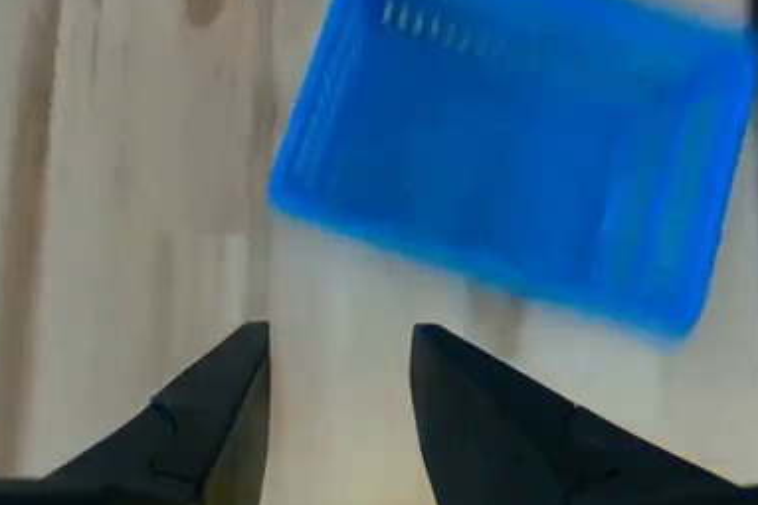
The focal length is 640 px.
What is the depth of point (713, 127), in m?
0.242
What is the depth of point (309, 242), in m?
0.283
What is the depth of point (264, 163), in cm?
28.7
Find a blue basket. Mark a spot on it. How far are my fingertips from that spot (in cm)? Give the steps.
Where the fingertips would meet: pixel (353, 355), depth ≈ 11.0 cm
Blue basket: pixel (523, 107), depth ≈ 29.2 cm
Ahead = object depth - fingertip depth = 29.2 - 11.0 = 18.2 cm
Right of the fingertips ≈ 9.5 cm
Down from the fingertips ≈ -8.1 cm
Total distance = √(ahead² + right² + down²) = √(18.2² + 9.5² + (-8.1)²) = 22.1 cm
